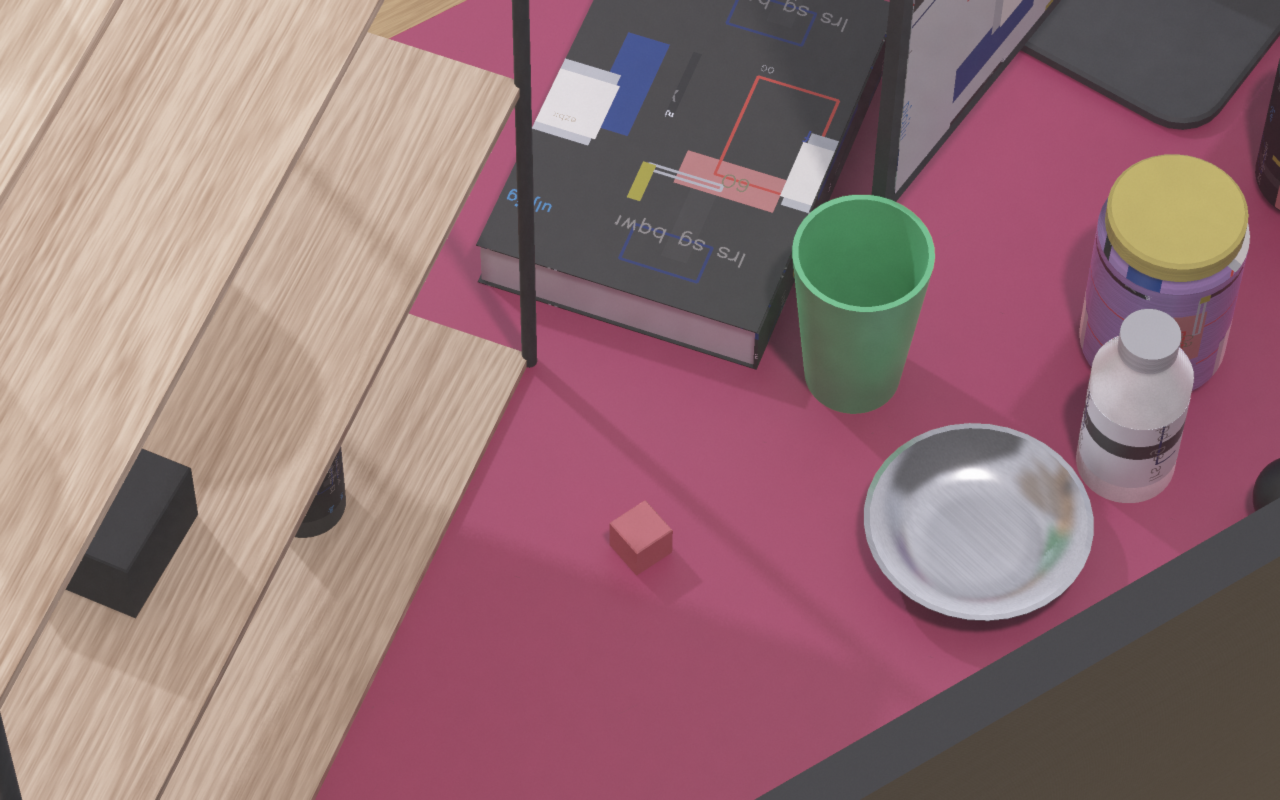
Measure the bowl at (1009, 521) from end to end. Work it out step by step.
Real span ≈ 11.5 cm
Opposite edges: (864, 521), (1092, 521)
Span in the image = 1092 − 864 = 228 px
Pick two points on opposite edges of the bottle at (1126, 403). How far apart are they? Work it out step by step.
Real span ≈ 5.1 cm
Opposite edges: (1086, 396), (1186, 415)
Span in the image = √((1186 − 1086)² + (415 − 396)²) = 102 px
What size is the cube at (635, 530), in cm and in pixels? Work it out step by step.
Real span ≈ 2.9 cm
Opposite edges: (624, 513), (656, 561)
Span in the image = √((656 − 624)² + (561 − 513)²) = 58 px
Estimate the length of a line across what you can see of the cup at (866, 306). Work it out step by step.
Real span ≈ 6.6 cm
Opposite edges: (795, 285), (917, 321)
Span in the image = √((917 − 795)² + (321 − 285)²) = 127 px
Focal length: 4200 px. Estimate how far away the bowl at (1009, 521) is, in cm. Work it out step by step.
Depth = focal length × real span ÷ span in the image = 4200 × 11.5 ÷ 228 = 211.8 cm
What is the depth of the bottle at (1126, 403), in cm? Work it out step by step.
Depth = focal length × real span ÷ span in the image = 4200 × 5.1 ÷ 102 = 210.0 cm
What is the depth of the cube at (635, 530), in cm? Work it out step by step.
Depth = focal length × real span ÷ span in the image = 4200 × 2.9 ÷ 58 = 210.0 cm
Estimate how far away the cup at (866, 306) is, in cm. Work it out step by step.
Depth = focal length × real span ÷ span in the image = 4200 × 6.6 ÷ 127 = 218.3 cm
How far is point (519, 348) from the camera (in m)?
2.201
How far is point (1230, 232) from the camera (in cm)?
209.7
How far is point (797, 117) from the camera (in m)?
2.241
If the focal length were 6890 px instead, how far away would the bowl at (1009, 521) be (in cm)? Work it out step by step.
Depth = focal length × real span ÷ span in the image = 6890 × 11.5 ÷ 228 = 347.5 cm
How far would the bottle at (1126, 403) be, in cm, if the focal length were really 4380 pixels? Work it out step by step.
Depth = focal length × real span ÷ span in the image = 4380 × 5.1 ÷ 102 = 219.0 cm
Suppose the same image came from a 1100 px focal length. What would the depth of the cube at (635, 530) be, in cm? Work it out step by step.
Depth = focal length × real span ÷ span in the image = 1100 × 2.9 ÷ 58 = 55.0 cm
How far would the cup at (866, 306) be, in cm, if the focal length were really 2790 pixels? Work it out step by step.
Depth = focal length × real span ÷ span in the image = 2790 × 6.6 ÷ 127 = 145.0 cm
